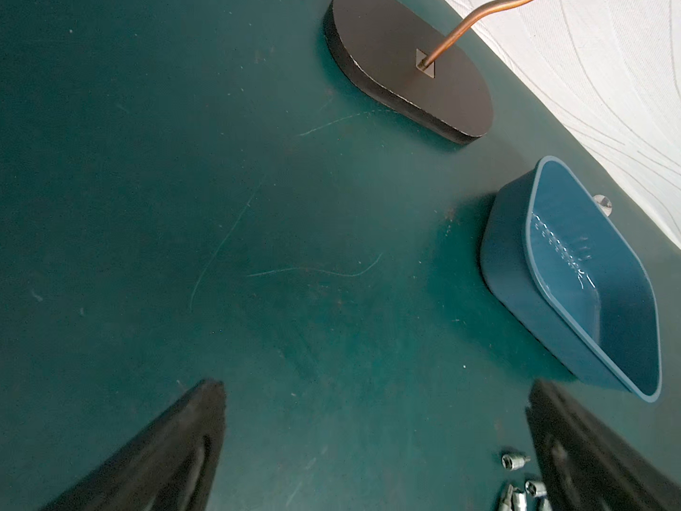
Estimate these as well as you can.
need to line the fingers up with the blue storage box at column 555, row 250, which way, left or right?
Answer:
Right.
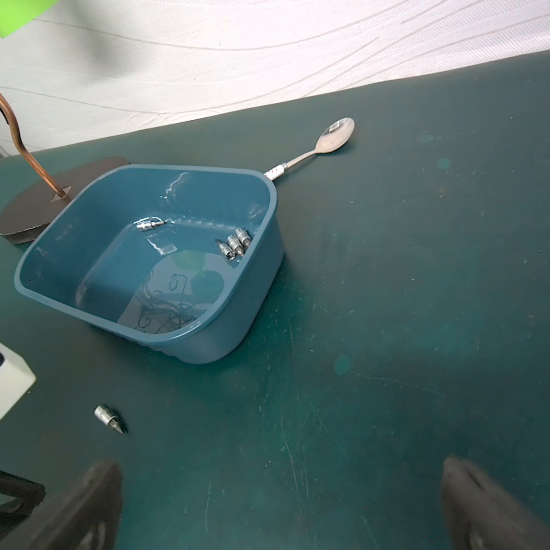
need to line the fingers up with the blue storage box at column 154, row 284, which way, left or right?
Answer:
Left.
